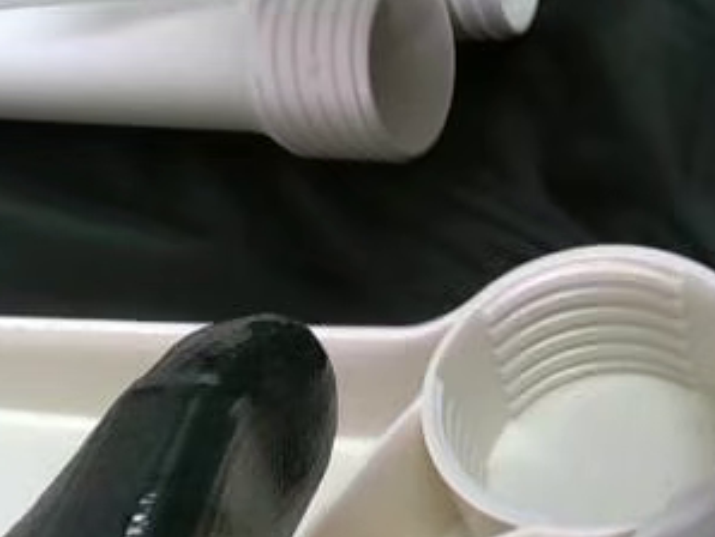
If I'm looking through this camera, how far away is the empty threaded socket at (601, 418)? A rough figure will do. 160 mm
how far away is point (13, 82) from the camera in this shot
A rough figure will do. 276 mm
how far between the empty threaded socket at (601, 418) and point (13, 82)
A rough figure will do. 191 mm
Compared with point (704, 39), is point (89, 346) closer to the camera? yes
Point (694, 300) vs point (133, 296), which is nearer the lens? point (694, 300)
